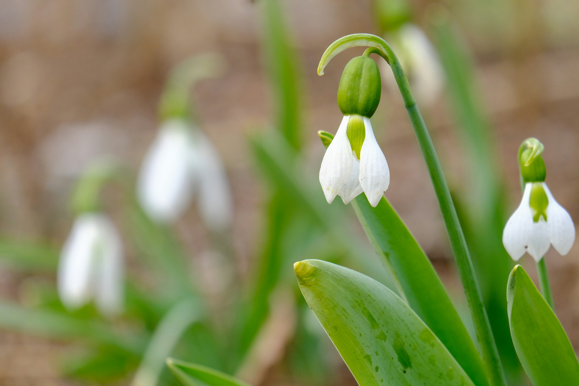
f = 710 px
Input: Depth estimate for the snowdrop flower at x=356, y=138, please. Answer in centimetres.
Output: The depth is 15.3 cm.
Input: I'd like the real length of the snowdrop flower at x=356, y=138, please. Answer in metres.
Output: Approximately 0.031 m.
